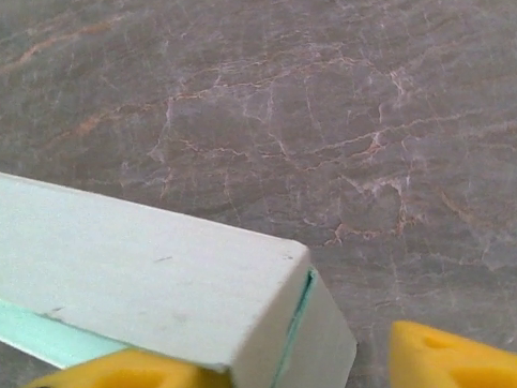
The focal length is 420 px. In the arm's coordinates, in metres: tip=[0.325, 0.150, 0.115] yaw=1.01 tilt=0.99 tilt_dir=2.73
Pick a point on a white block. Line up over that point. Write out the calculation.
White block: pixel (195, 289)
Going straight down, the gripper lands at: (360, 378)
Gap right in the image ≈ -0.020 m
Gap up in the image ≈ 0.009 m
Image right, in the arm's axes = (cos(yaw), sin(yaw)) = (cos(1.01), sin(1.01)) = (0.532, 0.847)
Image up, in the arm's axes = (-sin(yaw), cos(yaw)) = (-0.847, 0.532)
Move = gap right * image right + gap up * image up = -0.020 * (0.532, 0.847) + 0.009 * (-0.847, 0.532) = (-0.018, -0.012) m
Goal = tip + move = (0.325, 0.150) + (-0.018, -0.012) = (0.307, 0.138) m
Length of the move = sqrt((-0.018)^2 + (-0.012)^2) = 0.022 m
Already lined up (within 0.02 m)? 0.022 >= 0.02, so no
